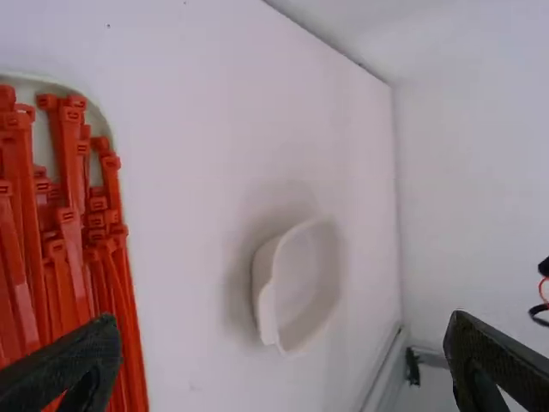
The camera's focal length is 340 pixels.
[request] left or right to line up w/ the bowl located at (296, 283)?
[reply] Right
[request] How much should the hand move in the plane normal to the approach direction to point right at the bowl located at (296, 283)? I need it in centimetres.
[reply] Right by 1.9cm; down by 21.4cm
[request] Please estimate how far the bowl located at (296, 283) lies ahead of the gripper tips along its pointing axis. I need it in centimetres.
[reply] 28.8cm
